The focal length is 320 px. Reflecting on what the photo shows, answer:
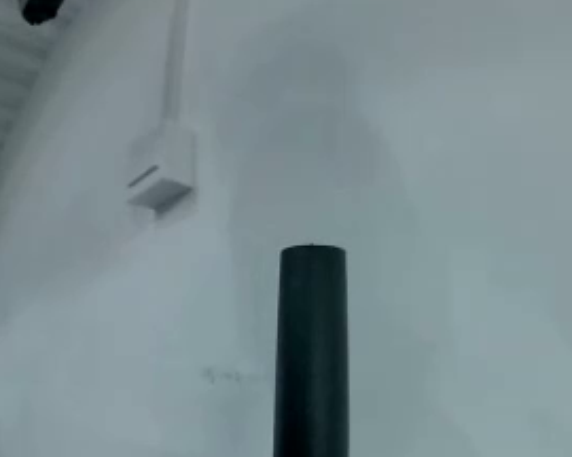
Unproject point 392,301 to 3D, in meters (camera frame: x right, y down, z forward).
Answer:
(0.080, 0.052, 0.227)

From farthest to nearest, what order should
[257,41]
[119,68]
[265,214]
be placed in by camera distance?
[119,68]
[257,41]
[265,214]

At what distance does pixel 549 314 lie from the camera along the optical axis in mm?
163

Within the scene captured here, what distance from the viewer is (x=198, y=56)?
47.2 centimetres

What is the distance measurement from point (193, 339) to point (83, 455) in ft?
1.49

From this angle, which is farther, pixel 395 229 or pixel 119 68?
pixel 119 68

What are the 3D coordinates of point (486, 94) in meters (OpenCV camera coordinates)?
(0.149, -0.113, 0.226)

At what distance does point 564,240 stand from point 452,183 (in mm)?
88

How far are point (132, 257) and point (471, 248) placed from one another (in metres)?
0.44

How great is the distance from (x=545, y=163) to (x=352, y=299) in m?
0.17

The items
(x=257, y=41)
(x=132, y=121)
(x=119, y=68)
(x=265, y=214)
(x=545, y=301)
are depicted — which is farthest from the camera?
(x=119, y=68)

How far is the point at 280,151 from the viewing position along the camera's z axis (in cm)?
32.8

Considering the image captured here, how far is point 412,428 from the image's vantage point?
0.623 feet

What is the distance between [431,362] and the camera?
0.20 meters

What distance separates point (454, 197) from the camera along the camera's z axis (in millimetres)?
221

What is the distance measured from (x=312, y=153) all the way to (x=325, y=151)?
0.01 metres

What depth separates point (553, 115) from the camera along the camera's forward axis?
193mm

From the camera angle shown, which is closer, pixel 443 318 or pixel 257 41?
pixel 443 318

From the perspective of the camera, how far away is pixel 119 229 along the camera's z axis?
0.50 m

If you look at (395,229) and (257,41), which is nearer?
(395,229)

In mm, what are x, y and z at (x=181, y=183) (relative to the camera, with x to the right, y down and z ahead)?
(-123, -56, 385)

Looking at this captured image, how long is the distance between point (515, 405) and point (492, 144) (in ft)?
0.61

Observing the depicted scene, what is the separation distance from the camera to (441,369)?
0.19 metres
